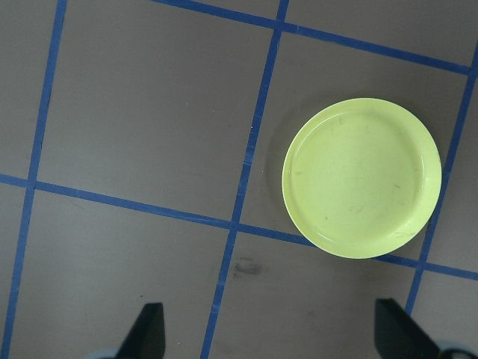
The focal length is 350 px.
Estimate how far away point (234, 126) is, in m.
0.40
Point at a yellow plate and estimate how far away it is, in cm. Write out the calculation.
Pixel: (363, 177)
Edge pixels: (361, 98), (361, 259)
Apparent span = 259 - 98 = 161 px
Real span: about 18.6 cm
Distance from the camera = focal length * real span / apparent span = 350 * 18.6 / 161 = 40.4 cm
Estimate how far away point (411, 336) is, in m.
0.12
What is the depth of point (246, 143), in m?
0.40
